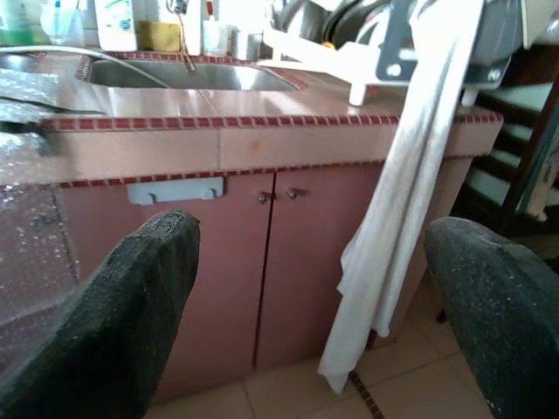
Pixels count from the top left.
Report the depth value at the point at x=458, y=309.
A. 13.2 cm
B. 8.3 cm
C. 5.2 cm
B
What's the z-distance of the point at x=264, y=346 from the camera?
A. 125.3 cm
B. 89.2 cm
B
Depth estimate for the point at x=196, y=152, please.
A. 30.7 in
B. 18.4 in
B
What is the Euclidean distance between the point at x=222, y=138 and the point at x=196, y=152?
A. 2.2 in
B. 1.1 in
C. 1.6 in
C
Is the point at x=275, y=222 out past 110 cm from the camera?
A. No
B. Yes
A
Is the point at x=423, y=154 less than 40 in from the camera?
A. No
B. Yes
B
